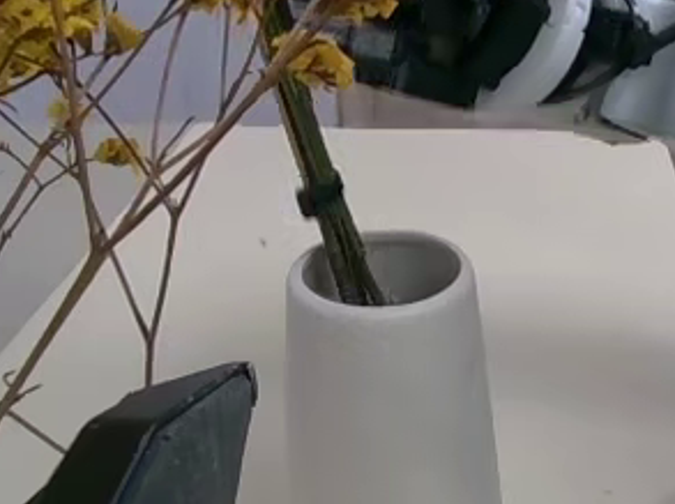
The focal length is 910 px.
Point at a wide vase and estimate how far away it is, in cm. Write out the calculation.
Position in the image: (392, 452)
Endpoints: (287, 451), (494, 448)
Size in the image = sqrt((494 - 287)^2 + (451 - 448)^2) = 207 px
True size ≈ 6.9 cm
Depth = focal length * true size / size in the image = 910 * 6.9 / 207 = 30.3 cm
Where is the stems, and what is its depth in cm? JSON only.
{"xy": [330, 219], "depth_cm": 27.4}
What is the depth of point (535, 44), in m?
0.286
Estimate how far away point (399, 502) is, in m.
0.293
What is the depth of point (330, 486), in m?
0.293
